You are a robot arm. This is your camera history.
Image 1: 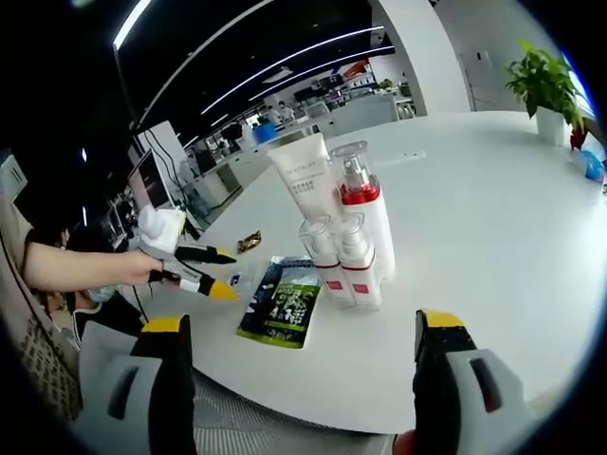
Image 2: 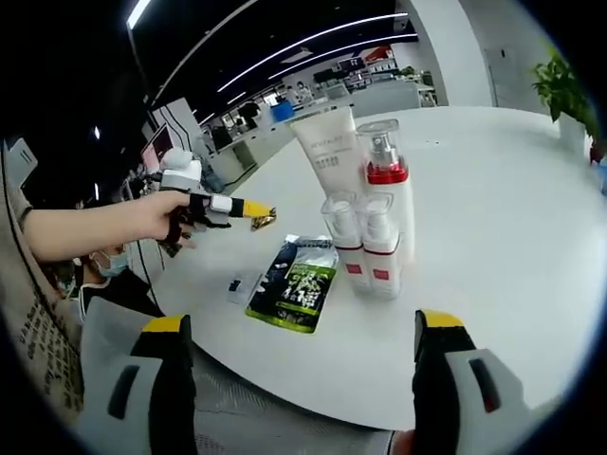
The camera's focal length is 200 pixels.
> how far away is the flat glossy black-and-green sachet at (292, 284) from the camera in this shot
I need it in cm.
about 26.1 centimetres
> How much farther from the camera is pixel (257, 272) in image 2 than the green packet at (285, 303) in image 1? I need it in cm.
5.6 centimetres
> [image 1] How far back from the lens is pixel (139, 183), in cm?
about 59.8 centimetres
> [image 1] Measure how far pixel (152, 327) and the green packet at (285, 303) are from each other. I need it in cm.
about 20.7 centimetres
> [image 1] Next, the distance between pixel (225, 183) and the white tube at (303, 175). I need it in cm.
about 364.9 centimetres
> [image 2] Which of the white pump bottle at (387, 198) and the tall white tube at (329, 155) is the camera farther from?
the tall white tube
